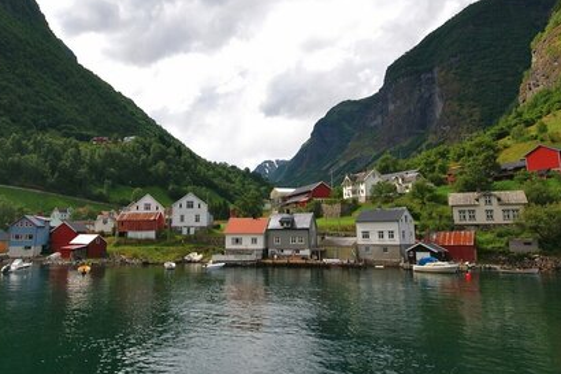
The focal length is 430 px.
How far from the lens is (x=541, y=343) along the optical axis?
29831mm

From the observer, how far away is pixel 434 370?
24.5 meters

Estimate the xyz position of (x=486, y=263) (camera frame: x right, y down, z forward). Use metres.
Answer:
(33.06, 12.45, 71.37)

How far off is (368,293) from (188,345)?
26.4 meters

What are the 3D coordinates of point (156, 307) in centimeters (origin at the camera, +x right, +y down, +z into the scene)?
(-1249, 1213, 4247)

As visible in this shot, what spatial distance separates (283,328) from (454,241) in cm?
4814

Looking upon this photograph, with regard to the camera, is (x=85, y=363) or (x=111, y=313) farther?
(x=111, y=313)

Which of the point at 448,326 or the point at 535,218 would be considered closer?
the point at 448,326

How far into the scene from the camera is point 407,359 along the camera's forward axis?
86.7 feet

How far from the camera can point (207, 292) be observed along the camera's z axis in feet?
171

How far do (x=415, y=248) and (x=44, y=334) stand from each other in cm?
5951

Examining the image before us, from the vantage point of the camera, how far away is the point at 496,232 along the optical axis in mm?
77561

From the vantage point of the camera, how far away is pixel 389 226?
77.2 meters

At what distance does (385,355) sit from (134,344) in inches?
666

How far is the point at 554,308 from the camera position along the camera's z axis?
133 feet

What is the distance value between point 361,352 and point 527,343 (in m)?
11.6

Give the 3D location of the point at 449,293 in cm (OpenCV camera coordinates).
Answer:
(1882, 1202, 4930)

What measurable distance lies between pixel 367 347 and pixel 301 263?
5013cm

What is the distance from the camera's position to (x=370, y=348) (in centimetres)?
2879

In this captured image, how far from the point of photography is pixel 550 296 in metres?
46.7

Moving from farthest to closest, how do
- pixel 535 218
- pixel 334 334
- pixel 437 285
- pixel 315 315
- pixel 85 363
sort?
pixel 535 218 → pixel 437 285 → pixel 315 315 → pixel 334 334 → pixel 85 363

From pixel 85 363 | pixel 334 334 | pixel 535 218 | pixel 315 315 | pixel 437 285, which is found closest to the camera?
pixel 85 363

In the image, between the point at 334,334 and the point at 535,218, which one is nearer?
the point at 334,334
